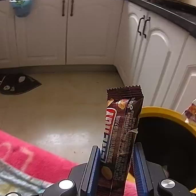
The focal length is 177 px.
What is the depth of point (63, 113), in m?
1.144
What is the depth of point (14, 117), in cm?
103.7
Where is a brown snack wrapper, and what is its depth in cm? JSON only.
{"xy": [121, 139], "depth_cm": 10.6}
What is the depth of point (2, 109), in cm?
106.6
